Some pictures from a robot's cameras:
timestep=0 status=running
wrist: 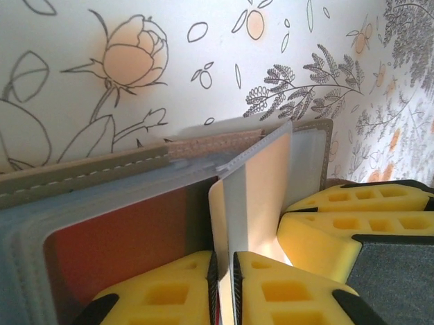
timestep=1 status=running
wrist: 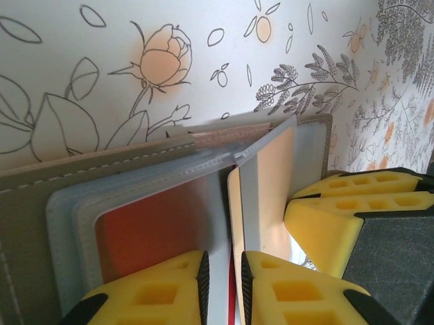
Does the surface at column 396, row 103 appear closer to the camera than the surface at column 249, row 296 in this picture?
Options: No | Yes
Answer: No
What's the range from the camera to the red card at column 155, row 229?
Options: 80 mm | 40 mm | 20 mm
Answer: 80 mm
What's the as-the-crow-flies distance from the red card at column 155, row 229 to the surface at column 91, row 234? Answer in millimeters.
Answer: 19 mm.
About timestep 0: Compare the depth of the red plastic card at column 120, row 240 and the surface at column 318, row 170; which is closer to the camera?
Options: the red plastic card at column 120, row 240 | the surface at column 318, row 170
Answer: the red plastic card at column 120, row 240
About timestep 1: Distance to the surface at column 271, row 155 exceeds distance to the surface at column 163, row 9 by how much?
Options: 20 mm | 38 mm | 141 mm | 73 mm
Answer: 38 mm
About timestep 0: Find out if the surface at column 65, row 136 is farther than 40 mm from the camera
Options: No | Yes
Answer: Yes
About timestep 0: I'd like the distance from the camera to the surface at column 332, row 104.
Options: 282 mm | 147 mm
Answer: 147 mm
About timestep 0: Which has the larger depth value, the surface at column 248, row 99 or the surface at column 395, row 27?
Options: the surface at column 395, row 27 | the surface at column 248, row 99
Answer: the surface at column 395, row 27
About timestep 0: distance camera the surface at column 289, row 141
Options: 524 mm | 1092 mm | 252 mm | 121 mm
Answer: 121 mm
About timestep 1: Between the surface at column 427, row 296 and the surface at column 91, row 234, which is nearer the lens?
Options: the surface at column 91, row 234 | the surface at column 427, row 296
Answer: the surface at column 91, row 234
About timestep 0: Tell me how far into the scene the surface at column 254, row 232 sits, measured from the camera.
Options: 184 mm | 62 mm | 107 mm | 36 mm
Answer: 107 mm
